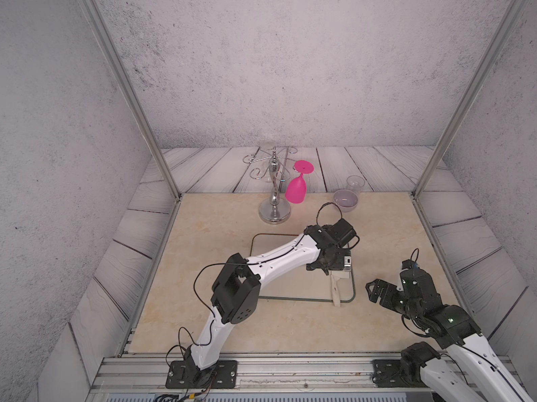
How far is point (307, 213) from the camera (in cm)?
115.5
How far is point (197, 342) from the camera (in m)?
0.62
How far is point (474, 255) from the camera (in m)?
0.91
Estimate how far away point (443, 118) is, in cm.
98.2
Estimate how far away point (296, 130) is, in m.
1.03
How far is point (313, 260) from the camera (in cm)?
61.9
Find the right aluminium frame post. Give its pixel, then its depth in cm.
(477, 91), 87.7 cm
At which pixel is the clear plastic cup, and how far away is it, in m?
(356, 183), 1.217 m
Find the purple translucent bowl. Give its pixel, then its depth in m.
(344, 200), 1.167 m
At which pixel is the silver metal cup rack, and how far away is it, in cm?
(275, 209), 115.2 cm
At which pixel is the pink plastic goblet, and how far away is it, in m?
(296, 192), 1.035 m
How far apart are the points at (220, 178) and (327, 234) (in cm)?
73.4
